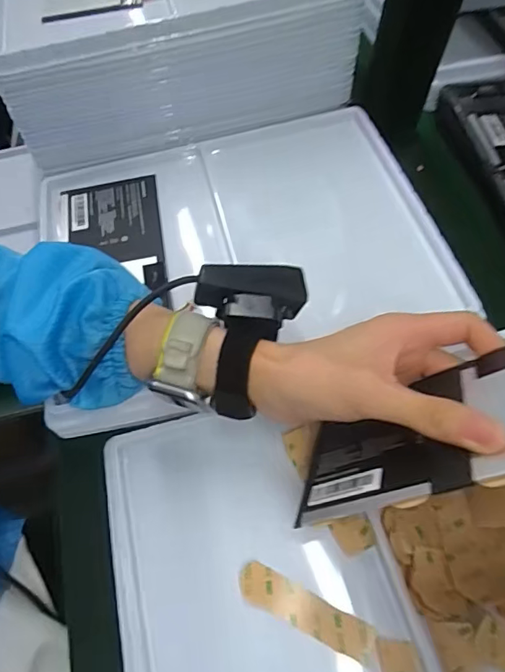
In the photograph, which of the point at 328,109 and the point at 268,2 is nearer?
the point at 268,2

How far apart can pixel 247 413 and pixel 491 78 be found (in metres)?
0.463

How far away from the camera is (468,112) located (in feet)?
1.658

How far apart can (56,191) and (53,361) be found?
220 millimetres

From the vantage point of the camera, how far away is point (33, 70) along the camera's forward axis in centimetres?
37.0

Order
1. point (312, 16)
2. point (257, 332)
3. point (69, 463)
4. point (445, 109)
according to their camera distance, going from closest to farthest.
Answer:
point (257, 332), point (312, 16), point (445, 109), point (69, 463)

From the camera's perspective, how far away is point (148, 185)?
44.2 cm

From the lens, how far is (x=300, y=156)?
1.628 feet

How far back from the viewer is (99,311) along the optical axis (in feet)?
0.990

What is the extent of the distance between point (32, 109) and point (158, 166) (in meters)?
0.129

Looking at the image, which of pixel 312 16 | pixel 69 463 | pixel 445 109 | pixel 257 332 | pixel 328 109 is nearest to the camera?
pixel 257 332

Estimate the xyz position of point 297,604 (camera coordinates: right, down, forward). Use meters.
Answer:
(0.024, 0.158, 0.321)

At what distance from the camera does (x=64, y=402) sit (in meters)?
0.344

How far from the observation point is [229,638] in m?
0.352

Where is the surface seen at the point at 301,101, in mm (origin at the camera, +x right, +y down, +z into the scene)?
(48, -232, 464)

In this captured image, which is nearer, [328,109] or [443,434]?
[443,434]

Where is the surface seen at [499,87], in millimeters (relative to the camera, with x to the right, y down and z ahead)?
(261, -266, 522)

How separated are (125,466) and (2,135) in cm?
87.1

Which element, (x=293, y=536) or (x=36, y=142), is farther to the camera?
(x=36, y=142)

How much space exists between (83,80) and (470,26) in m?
0.472

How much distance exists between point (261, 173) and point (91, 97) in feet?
0.625

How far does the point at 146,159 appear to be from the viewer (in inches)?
17.93

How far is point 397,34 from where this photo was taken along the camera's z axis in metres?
0.404
